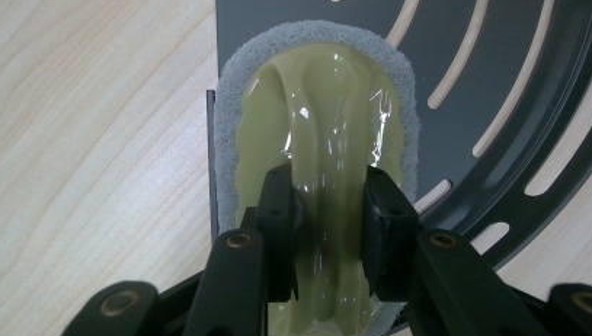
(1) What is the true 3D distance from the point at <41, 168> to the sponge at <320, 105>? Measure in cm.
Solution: Looks like 15.4 centimeters.
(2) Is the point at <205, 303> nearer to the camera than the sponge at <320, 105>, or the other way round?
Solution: The point at <205, 303> sits closer.
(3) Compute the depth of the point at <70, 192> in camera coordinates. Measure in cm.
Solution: The camera is 16.2 centimeters from the point at <70, 192>.
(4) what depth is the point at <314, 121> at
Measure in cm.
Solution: I'd estimate 9.1 centimeters.
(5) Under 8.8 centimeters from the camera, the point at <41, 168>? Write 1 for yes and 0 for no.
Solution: 0
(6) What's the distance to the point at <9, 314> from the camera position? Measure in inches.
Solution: That's 6.5 inches.
